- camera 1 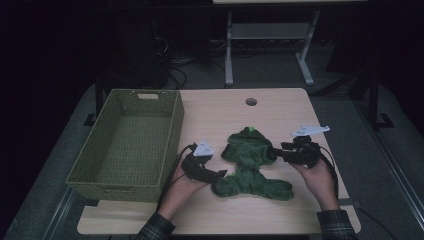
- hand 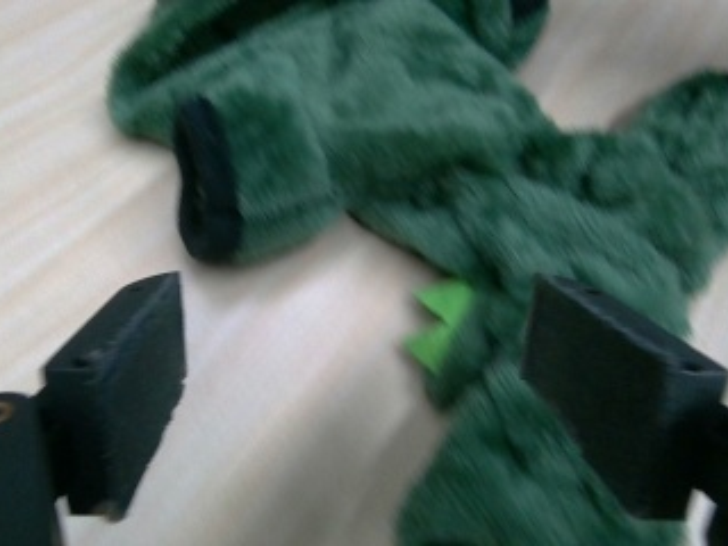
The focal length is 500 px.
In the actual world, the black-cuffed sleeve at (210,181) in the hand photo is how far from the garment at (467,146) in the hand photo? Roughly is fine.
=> About 3 in, straight-line.
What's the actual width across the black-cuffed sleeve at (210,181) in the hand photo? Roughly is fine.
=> I'd say 2 in.
